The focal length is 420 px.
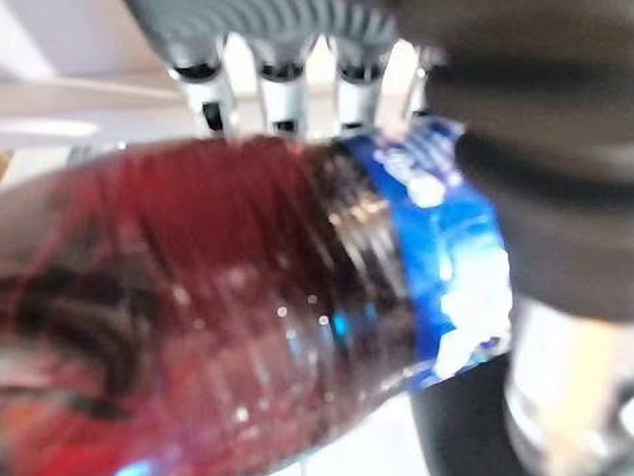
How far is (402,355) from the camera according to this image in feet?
0.260

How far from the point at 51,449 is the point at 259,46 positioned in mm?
113

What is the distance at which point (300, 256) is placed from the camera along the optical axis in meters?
0.073

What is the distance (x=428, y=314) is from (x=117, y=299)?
53 millimetres

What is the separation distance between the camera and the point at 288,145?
0.086 metres

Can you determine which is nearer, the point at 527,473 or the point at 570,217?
the point at 570,217

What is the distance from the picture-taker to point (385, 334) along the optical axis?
76 mm

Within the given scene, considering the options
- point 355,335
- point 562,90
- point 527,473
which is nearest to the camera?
point 562,90

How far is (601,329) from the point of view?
0.073m

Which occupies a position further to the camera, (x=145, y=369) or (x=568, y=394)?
(x=568, y=394)

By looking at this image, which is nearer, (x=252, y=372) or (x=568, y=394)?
(x=252, y=372)

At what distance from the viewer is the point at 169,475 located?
0.063m

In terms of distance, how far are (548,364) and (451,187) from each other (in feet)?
0.148

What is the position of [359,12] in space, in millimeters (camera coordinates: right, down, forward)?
(8, -41, 83)

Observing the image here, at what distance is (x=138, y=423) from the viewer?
6.0cm

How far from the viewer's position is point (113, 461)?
0.061 meters

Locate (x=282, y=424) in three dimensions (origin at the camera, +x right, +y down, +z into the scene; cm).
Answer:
(-0.6, 3.3, 7.0)

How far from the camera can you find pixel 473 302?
8.1 cm

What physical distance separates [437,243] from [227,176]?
4.0 cm

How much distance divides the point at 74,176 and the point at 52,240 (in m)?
0.016

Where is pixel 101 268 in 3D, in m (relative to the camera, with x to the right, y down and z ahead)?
(-0.033, 0.005, 0.066)

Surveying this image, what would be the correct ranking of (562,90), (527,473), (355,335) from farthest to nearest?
(527,473) → (355,335) → (562,90)
